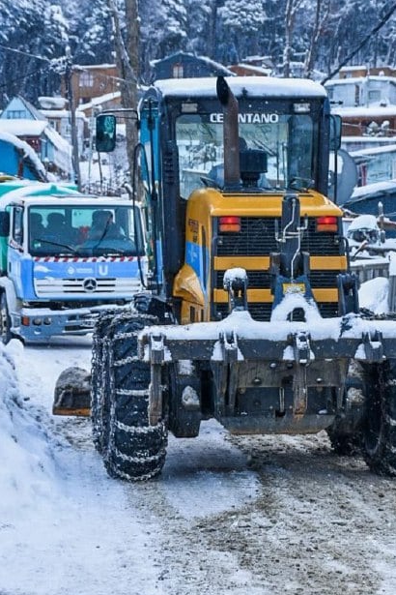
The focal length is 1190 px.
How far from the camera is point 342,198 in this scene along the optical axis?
393 inches

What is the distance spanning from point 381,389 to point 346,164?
6.93 feet

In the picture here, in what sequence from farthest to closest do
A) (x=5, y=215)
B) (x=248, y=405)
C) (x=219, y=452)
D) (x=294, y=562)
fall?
1. (x=5, y=215)
2. (x=219, y=452)
3. (x=248, y=405)
4. (x=294, y=562)

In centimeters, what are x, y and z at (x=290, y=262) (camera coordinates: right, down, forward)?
(67, -25, 861)

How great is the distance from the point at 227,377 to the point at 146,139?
2.73 meters

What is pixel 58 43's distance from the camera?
7821 cm

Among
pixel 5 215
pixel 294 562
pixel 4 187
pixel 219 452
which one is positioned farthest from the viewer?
pixel 4 187

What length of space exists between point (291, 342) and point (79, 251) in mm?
9914

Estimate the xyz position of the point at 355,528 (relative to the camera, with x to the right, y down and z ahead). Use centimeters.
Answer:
(98, 143, 736)

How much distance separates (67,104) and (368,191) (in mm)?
34977

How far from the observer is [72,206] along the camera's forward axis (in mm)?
18051

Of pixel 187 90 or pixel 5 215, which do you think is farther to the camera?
pixel 5 215

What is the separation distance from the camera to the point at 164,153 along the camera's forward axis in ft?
31.5

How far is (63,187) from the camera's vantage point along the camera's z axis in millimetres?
22299

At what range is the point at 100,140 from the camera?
9.73m

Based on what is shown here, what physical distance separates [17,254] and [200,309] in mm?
9187

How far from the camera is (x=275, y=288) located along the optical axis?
8644mm

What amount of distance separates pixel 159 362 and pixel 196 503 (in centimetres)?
101

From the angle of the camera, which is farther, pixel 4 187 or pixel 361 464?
pixel 4 187

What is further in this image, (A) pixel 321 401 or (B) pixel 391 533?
(A) pixel 321 401

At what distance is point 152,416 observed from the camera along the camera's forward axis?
27.4 feet

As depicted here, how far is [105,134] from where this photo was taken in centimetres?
969

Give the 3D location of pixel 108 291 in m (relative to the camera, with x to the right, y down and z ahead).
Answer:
(-1.33, -0.09, 17.73)
